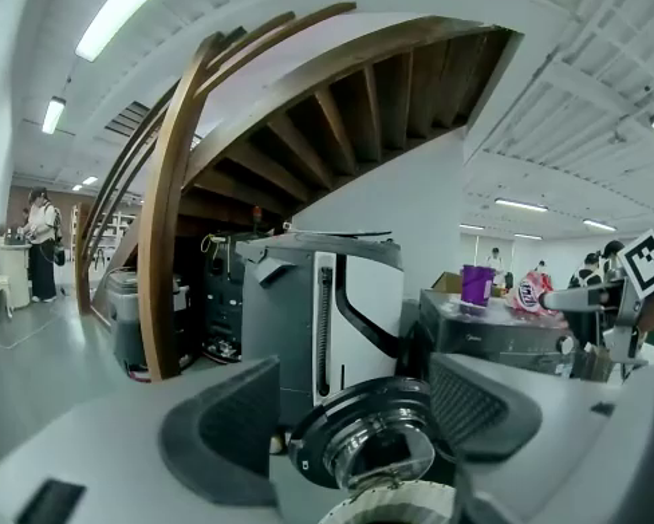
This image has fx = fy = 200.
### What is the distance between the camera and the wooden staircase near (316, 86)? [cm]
~75.6 cm

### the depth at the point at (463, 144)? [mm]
~1600 mm

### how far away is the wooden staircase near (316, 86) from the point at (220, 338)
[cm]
~177.8 cm

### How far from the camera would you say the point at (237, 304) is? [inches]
~57.0 in

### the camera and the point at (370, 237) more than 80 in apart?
nope

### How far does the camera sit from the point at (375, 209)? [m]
~1.872 m

